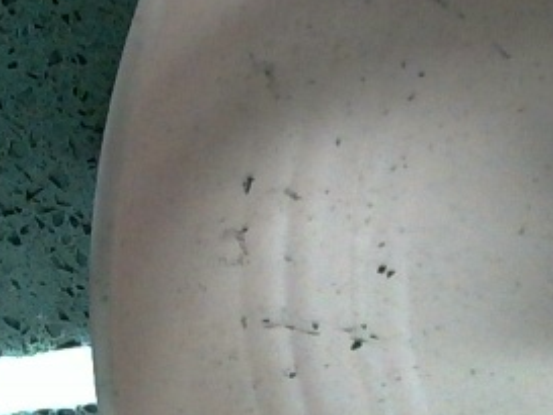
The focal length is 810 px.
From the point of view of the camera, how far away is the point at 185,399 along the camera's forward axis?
0.359 ft

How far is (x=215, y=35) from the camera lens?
9.4 centimetres

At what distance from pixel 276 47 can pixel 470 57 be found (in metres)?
0.026

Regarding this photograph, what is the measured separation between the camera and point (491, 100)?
0.356ft

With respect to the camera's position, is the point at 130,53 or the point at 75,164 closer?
the point at 130,53

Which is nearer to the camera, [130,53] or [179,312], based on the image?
[130,53]

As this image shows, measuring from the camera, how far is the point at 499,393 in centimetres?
12.1

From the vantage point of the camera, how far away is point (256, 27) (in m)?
0.099

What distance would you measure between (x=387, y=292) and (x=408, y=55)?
0.111 feet

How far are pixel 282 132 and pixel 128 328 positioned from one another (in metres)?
0.032

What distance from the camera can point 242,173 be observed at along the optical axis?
0.349 feet

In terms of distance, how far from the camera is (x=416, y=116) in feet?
0.360

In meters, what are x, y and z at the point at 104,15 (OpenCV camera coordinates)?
(-0.024, -0.027, 0.109)

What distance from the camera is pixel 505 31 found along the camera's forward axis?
0.347 ft

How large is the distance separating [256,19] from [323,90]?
15 millimetres

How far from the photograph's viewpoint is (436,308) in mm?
118

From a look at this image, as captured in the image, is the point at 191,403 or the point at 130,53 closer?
the point at 130,53

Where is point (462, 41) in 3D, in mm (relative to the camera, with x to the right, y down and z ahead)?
(25, -22, 107)

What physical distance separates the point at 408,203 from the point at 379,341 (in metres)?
0.021

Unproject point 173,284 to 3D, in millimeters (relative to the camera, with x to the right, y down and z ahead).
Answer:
(-13, 10, 104)

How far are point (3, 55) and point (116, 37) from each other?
0.66 inches
